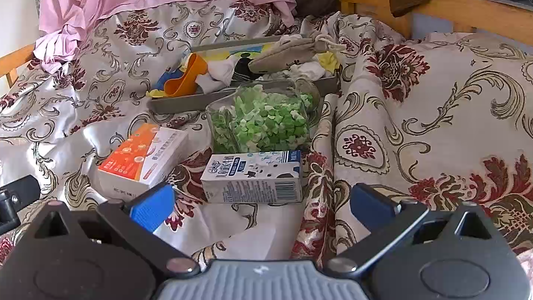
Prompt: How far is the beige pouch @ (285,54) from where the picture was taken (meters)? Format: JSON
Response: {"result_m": 0.461}

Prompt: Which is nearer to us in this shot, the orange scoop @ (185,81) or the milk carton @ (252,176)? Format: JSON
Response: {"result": "milk carton"}

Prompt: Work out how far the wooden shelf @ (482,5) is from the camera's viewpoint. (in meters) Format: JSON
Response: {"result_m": 0.343}

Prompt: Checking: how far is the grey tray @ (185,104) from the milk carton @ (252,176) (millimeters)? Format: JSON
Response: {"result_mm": 269}

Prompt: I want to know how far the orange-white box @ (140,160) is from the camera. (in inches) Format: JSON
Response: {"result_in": 12.7}

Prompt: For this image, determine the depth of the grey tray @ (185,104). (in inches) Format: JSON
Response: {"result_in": 20.2}

